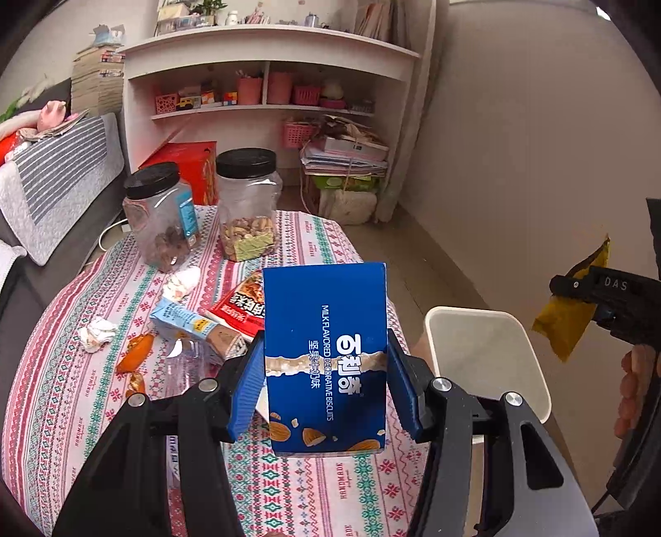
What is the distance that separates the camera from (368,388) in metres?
0.10

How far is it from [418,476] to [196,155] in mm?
1076

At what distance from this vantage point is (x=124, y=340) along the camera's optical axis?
25.8cm

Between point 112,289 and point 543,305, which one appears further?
point 543,305

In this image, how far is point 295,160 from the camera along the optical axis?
3.937 feet

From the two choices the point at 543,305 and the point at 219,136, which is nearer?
the point at 543,305

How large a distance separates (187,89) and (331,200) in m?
0.79

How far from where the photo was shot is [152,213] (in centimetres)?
29.6

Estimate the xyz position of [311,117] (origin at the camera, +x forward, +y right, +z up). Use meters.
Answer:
(1.053, -0.066, 0.748)

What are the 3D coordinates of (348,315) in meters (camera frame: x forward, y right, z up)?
(0.107, 0.010, -0.018)

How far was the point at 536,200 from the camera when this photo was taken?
1.519 ft

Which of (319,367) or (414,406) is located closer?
(414,406)

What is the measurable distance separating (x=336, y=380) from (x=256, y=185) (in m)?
0.31

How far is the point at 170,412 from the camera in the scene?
0.211ft

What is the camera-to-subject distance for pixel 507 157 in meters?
0.52

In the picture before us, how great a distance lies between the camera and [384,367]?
0.10 metres

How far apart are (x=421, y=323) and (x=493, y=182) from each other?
477 mm

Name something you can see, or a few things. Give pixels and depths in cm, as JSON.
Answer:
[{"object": "blue biscuit box", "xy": [326, 359], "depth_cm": 10.3}, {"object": "counter", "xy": [289, 488], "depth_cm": 17.7}]
